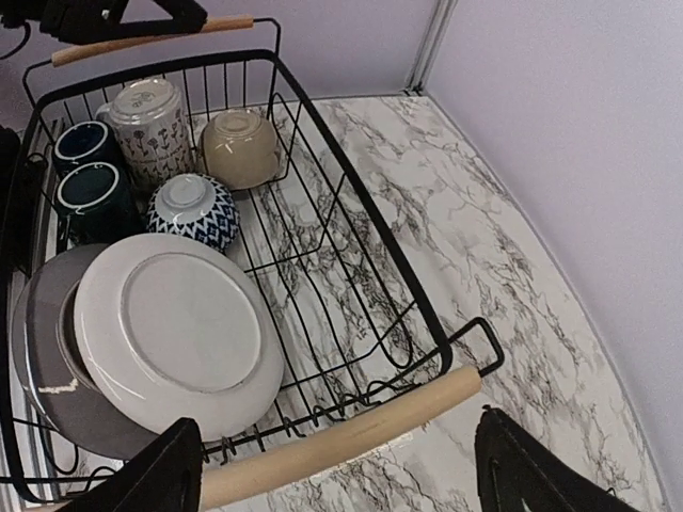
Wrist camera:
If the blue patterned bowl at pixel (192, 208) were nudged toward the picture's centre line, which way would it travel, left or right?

right

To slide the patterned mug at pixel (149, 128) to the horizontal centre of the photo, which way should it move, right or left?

right

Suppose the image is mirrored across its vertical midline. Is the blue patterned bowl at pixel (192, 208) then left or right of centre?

right

